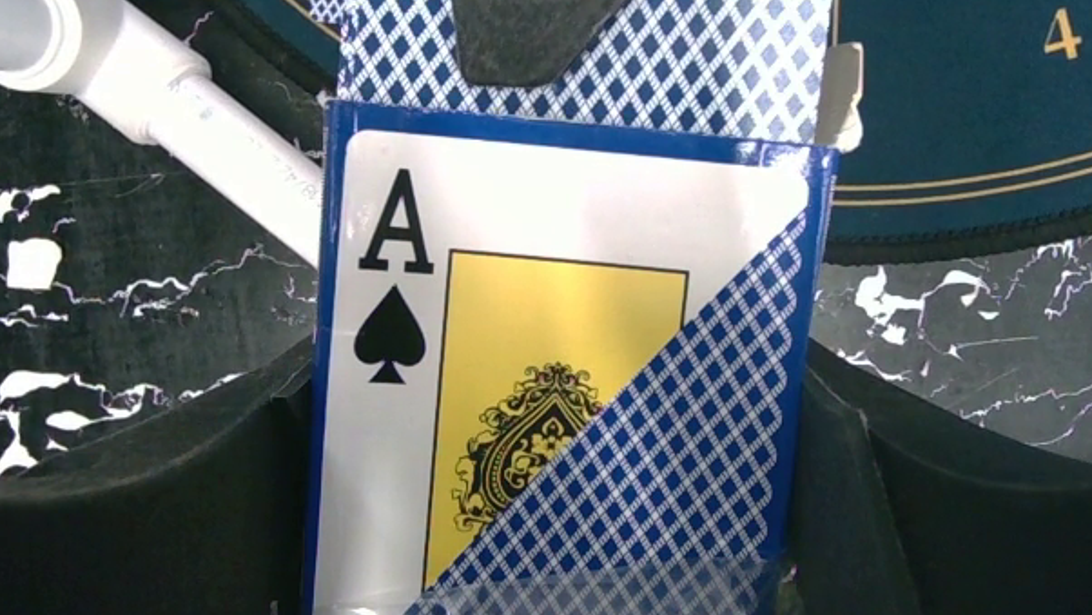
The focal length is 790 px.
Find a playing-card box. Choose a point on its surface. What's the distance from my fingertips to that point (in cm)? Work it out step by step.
Where the fingertips would meet: pixel (557, 317), depth ≈ 14.9 cm
Playing-card box: pixel (568, 263), depth ≈ 10.2 cm
Ahead = object depth - fingertip depth = 10.2 - 14.9 = -4.7 cm
Right of the fingertips ≈ 0.2 cm
Down from the fingertips ≈ -1.3 cm
Straight-line distance = √(ahead² + right² + down²) = √((-4.7)² + 0.2² + (-1.3)²) = 4.9 cm
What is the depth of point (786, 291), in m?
0.102
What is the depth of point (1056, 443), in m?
0.255
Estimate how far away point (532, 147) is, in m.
0.101
